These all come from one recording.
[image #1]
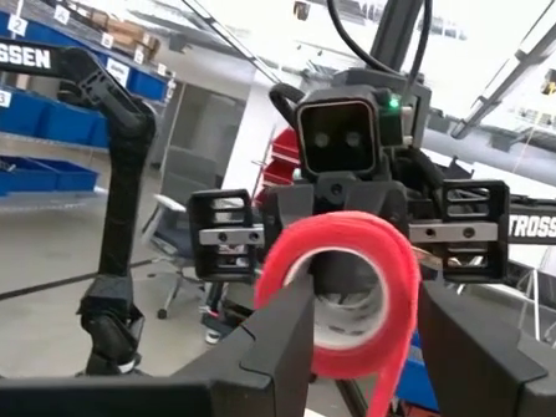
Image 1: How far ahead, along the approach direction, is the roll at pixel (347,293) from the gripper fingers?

1.2 centimeters along the approach axis.

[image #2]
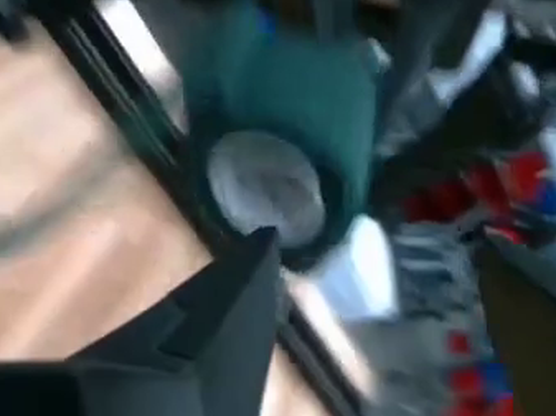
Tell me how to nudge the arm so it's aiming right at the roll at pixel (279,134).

Correction is 2.3 centimeters to the left and 1.7 centimeters up.

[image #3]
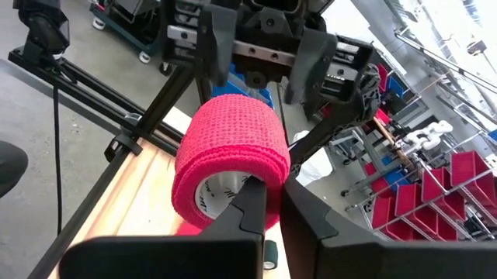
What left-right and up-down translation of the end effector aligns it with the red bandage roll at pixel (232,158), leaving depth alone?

1.7 centimeters to the left and 1.8 centimeters up, then it's aligned.

